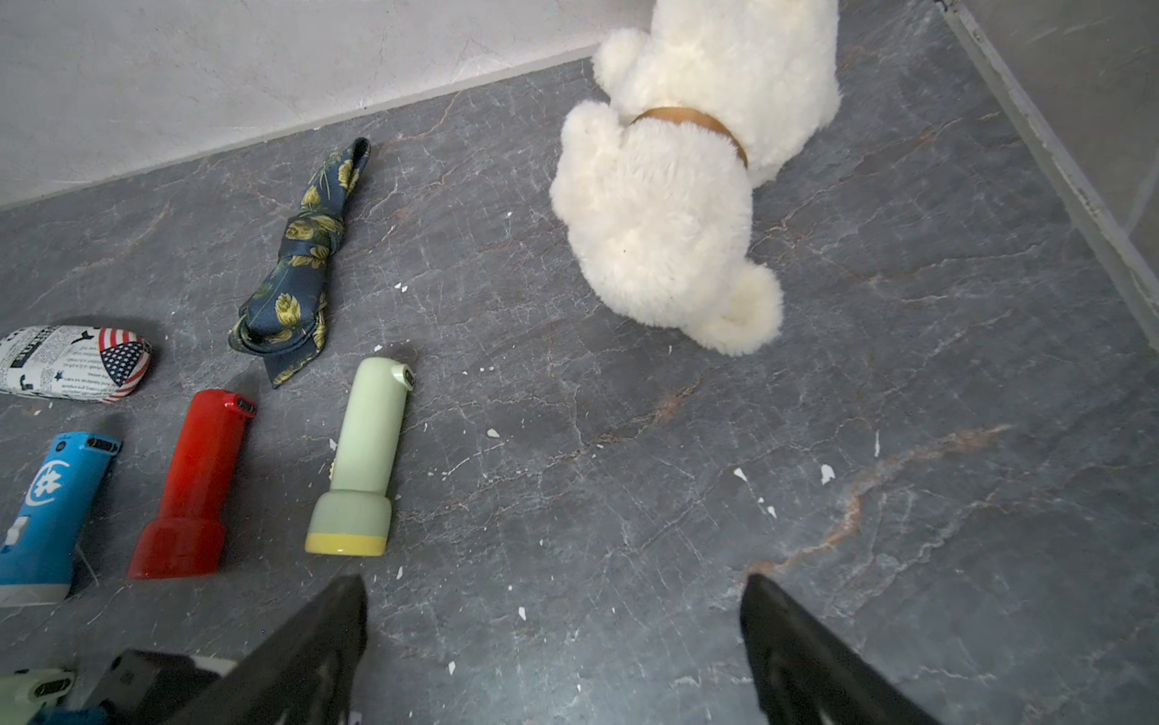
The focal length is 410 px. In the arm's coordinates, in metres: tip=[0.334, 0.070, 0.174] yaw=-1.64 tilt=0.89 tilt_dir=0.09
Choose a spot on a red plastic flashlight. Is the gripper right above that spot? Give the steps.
Red plastic flashlight: pixel (183, 539)
Going straight down, the gripper lands at: (610, 569)
Error right in the picture: about -0.272 m
Error up in the picture: about 0.012 m
Picture right, in the arm's axes = (cos(yaw), sin(yaw)) = (cos(-1.64), sin(-1.64)) = (-0.069, -0.998)
Picture up, in the arm's axes = (-sin(yaw), cos(yaw)) = (0.998, -0.069)
Move = error right * picture right + error up * picture up = -0.272 * (-0.069, -0.998) + 0.012 * (0.998, -0.069) = (0.031, 0.271) m
Goal = tip + move = (0.334, 0.070) + (0.031, 0.271) = (0.365, 0.341) m
Distance to move = sqrt(0.031^2 + 0.271^2) = 0.273 m
Lined up (within 0.02 m)? 0.273 >= 0.02, so no
